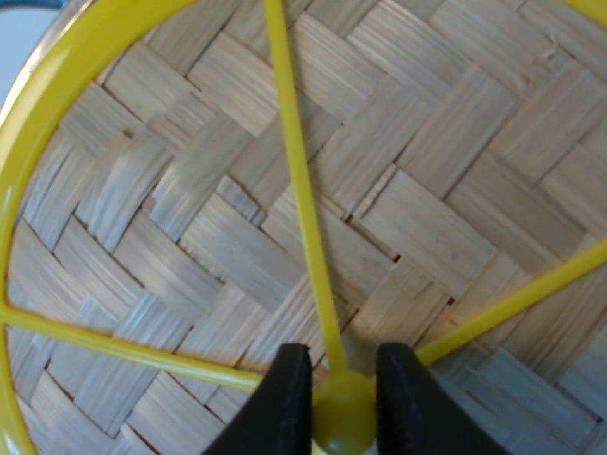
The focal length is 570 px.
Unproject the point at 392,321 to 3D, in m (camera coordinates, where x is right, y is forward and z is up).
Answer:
(0.018, 0.112, -0.019)

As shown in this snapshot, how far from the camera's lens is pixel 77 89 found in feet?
0.425

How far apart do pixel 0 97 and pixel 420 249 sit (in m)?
0.210

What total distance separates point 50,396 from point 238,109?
0.261ft

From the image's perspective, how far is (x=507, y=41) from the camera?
0.105 metres

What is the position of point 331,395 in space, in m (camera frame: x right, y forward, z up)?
(0.005, 0.104, -0.031)

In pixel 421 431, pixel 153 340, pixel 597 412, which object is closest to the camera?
pixel 421 431

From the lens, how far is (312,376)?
0.114 metres

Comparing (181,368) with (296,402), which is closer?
(296,402)

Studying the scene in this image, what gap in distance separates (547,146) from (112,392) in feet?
0.347

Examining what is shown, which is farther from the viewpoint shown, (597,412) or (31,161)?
(31,161)

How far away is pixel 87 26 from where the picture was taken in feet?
0.411

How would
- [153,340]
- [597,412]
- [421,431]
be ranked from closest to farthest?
[421,431] → [597,412] → [153,340]

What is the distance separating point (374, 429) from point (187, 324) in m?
0.047

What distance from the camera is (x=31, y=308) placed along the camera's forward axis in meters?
0.135

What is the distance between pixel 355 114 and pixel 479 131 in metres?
0.024

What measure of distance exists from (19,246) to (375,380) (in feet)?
0.284

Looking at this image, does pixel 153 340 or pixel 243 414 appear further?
pixel 153 340

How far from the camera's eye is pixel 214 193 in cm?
12.0

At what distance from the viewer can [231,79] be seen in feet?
0.390

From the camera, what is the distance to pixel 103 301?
0.130 meters

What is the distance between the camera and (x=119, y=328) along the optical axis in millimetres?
130

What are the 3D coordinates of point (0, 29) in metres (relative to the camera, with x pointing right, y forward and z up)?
(-0.125, 0.245, 0.082)
